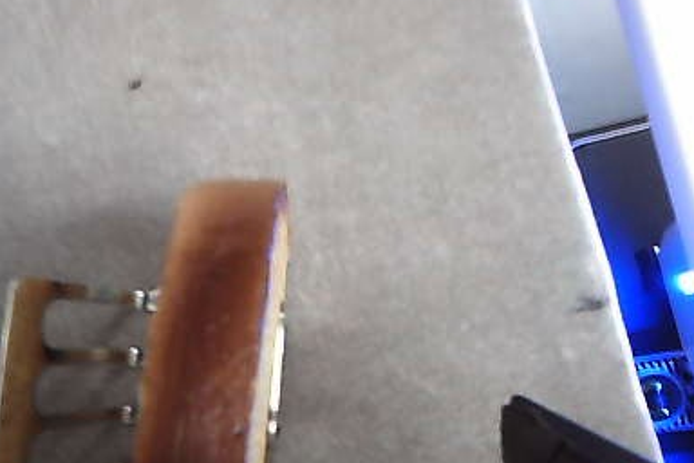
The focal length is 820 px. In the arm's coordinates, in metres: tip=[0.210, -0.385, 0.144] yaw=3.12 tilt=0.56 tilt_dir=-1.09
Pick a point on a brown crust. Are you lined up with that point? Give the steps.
Brown crust: at (215, 279)
Spot straight below the gripper: (351, 397)
Offset right in the picture ≈ -0.001 m
Offset up in the picture ≈ 0.024 m
Picture right, in the arm's axes = (cos(yaw), sin(yaw)) = (cos(3.12), sin(3.12)) = (-1.000, 0.022)
Picture up, in the arm's axes = (-sin(yaw), cos(yaw)) = (-0.022, -1.000)
Move = offset right × picture right + offset up × picture up = -0.001 × (-1.000, 0.022) + 0.024 × (-0.022, -1.000) = (0.000, -0.024) m
Target = tip + move = (0.210, -0.385) + (0.000, -0.024) = (0.210, -0.409) m
Length of the move = √(0.000² + (-0.024)²) = 0.024 m
Lined up (within 0.02 m)? 0.024 ≥ 0.02, so no
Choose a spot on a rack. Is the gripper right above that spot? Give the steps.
Rack: at (26, 424)
Spot straight below the gripper: (351, 397)
Offset right in the picture ≈ -0.083 m
Offset up in the picture ≈ -0.005 m
Picture right, in the arm's axes = (cos(yaw), sin(yaw)) = (cos(3.12), sin(3.12)) = (-1.000, 0.022)
Picture up, in the arm's axes = (-sin(yaw), cos(yaw)) = (-0.022, -1.000)
Move = offset right × picture right + offset up × picture up = -0.083 × (-1.000, 0.022) + (-0.005) × (-0.022, -1.000) = (0.083, 0.003) m
Target = tip + move = (0.210, -0.385) + (0.083, 0.003) = (0.293, -0.382) m
Length of the move = √(0.083² + 0.003²) = 0.083 m
Lined up (within 0.02 m)? 0.083 ≥ 0.02, so no
